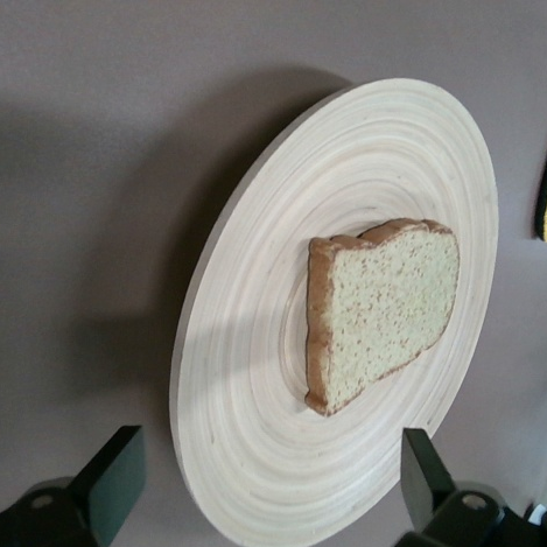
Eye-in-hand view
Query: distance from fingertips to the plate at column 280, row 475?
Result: 13.8 centimeters.
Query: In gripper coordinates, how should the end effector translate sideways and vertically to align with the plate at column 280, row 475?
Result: Left: 0.3 centimeters; down: 7.0 centimeters.
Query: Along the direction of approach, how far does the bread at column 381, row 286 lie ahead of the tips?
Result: 14.0 centimeters.
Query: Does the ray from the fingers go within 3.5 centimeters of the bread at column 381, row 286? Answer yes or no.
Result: No.
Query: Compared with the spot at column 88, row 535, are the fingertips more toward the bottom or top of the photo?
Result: Top.
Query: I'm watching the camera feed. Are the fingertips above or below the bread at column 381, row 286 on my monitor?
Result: Below.
